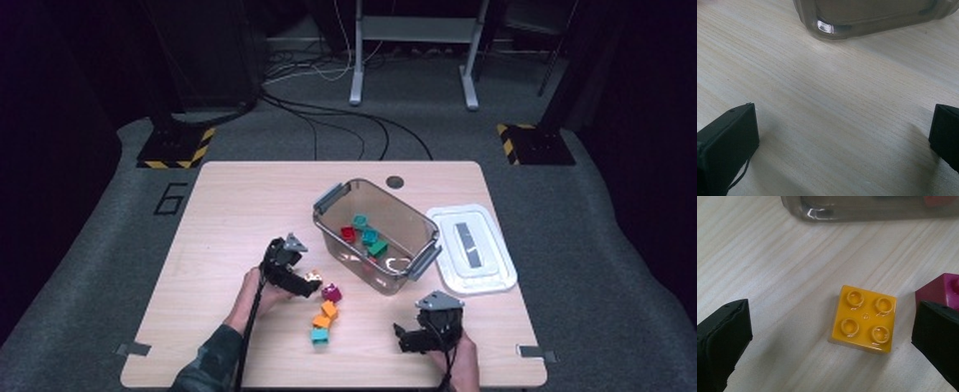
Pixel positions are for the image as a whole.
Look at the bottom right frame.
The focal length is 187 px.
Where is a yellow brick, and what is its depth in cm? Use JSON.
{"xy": [864, 319], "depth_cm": 10.3}
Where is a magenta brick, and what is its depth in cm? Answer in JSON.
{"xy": [953, 290], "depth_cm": 9.6}
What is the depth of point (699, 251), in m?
0.13
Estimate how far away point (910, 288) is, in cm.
12.8
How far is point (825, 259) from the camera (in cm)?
13.4
